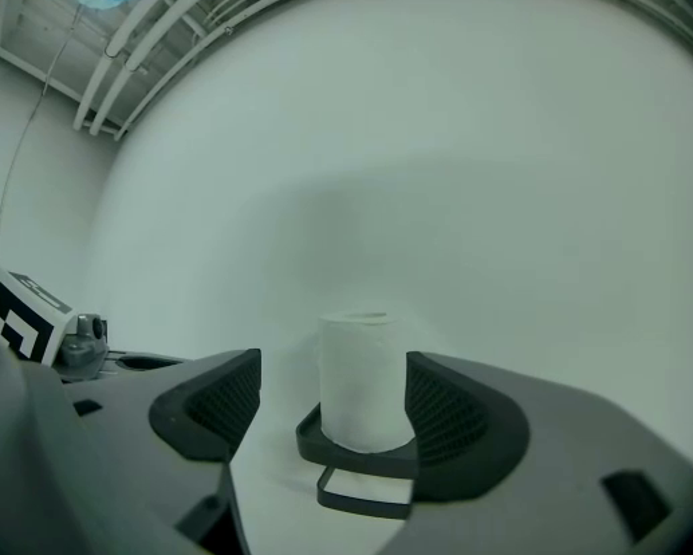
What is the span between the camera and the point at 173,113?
0.565 metres

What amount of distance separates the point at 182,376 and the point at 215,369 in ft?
0.039

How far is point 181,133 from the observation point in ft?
1.549

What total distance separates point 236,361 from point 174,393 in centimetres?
3.4

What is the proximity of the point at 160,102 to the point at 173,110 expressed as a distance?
0.631m

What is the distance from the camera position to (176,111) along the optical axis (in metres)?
0.556

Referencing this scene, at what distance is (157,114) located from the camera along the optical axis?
0.683 meters

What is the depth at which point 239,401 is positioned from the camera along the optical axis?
0.069 meters

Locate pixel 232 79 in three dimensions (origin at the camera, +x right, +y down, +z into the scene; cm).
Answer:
(-37.1, -66.5, 42.9)

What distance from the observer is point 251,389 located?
0.078 meters

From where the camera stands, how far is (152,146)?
0.574 meters

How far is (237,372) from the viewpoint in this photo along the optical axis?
67mm

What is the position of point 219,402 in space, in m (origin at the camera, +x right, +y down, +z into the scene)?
(-0.041, 0.043, 0.055)

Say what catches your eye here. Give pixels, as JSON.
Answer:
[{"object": "roll", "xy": [361, 378]}, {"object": "holder", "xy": [355, 459]}]
